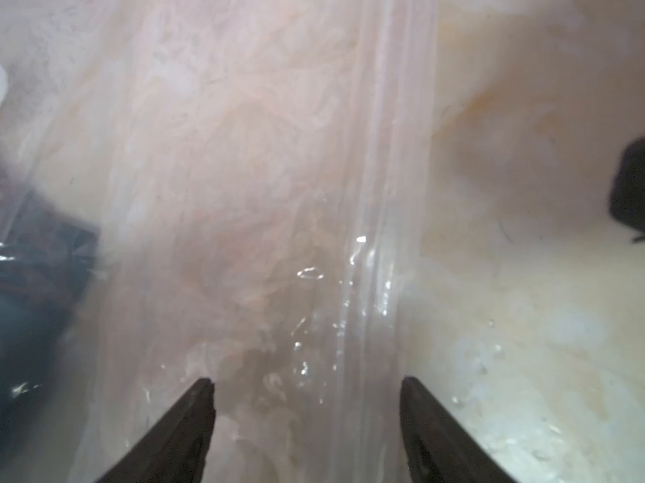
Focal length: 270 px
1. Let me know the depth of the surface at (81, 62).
approximately 15 cm
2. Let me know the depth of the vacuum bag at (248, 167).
approximately 12 cm
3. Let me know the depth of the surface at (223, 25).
approximately 14 cm
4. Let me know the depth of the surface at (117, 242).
approximately 13 cm
